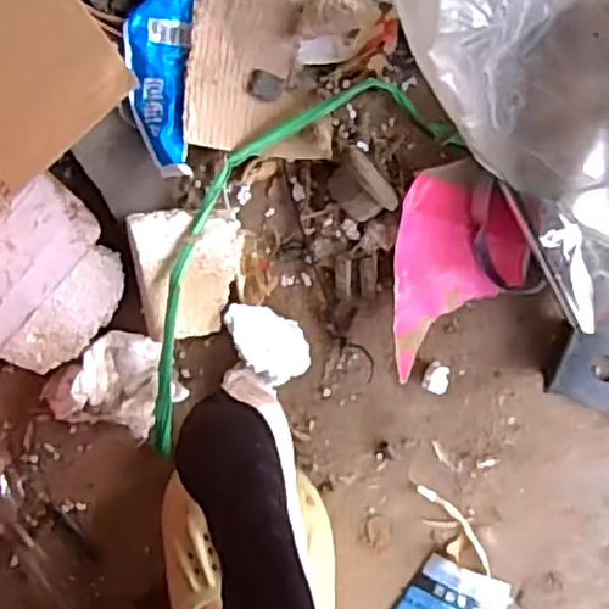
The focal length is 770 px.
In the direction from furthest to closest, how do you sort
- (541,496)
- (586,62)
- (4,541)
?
1. (541,496)
2. (4,541)
3. (586,62)

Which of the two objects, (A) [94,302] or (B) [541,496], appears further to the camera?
(B) [541,496]

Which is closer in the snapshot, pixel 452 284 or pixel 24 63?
pixel 24 63

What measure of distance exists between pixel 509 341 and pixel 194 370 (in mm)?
202

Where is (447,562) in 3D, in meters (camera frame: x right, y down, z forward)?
(0.093, 0.167, 0.517)

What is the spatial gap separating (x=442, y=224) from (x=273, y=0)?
0.17 m

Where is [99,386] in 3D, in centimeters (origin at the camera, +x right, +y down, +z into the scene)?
(-12.0, 4.7, 44.9)

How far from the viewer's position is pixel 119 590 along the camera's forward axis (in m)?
0.49

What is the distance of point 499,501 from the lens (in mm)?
521

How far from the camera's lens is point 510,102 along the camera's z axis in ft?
1.41

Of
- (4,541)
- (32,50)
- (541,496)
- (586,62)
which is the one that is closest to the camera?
(32,50)

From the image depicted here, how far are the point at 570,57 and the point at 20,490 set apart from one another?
0.41 m

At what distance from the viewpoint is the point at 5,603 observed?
0.49 meters

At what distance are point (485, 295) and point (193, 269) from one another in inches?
7.33

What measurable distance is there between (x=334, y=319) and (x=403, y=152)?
0.364 ft

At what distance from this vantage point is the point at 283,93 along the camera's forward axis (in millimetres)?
439

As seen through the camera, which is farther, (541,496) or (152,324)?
(541,496)

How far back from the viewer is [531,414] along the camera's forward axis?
51.3cm

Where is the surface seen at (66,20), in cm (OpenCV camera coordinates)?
(-12.1, -14.5, 37.9)

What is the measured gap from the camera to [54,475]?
1.558 feet

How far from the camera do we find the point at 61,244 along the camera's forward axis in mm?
427

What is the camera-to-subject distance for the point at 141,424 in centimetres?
45.2

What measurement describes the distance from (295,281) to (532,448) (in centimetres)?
19.5
